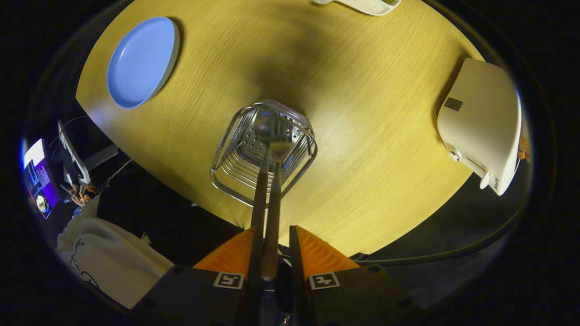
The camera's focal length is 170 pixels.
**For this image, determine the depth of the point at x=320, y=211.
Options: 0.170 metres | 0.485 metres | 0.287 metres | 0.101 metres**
0.287 metres

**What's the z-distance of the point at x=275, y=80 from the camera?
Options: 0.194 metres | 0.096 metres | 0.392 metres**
0.194 metres

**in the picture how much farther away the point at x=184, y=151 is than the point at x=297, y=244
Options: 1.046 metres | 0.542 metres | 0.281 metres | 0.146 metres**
0.146 metres

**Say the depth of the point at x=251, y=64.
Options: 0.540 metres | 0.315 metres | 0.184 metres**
0.184 metres

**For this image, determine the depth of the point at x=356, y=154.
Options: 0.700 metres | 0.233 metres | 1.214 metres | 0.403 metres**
0.233 metres

